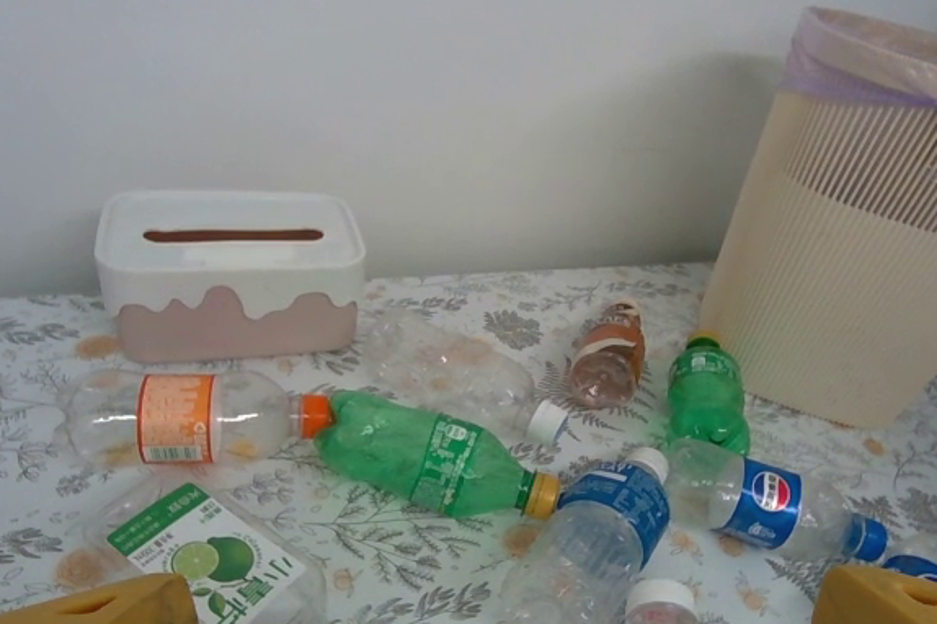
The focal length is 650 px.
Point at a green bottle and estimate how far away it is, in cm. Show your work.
Pixel: (444, 464)
Edges: (325, 428), (555, 498)
Size in the image = sqrt((555 - 325)^2 + (498 - 428)^2) = 240 px
True size: about 15.7 cm
Distance from the camera = focal length * true size / size in the image = 650 * 15.7 / 240 = 42.5 cm
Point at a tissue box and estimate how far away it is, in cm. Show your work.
Pixel: (209, 273)
Edges: (98, 276), (363, 276)
Size in the image = 363 - 98 = 265 px
True size: about 18.3 cm
Distance from the camera = focal length * true size / size in the image = 650 * 18.3 / 265 = 44.9 cm
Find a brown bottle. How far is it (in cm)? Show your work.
Pixel: (608, 361)
Edges: (577, 353), (643, 353)
Size in the image = 643 - 577 = 66 px
True size: about 5.6 cm
Distance from the camera = focal length * true size / size in the image = 650 * 5.6 / 66 = 55.2 cm
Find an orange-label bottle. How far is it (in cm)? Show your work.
Pixel: (173, 399)
Edges: (176, 374), (176, 463)
Size in the image = 463 - 374 = 89 px
True size: about 5.5 cm
Distance from the camera = focal length * true size / size in the image = 650 * 5.5 / 89 = 40.2 cm
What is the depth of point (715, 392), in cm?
50.4
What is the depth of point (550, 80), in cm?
64.2
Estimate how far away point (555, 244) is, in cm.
77.4
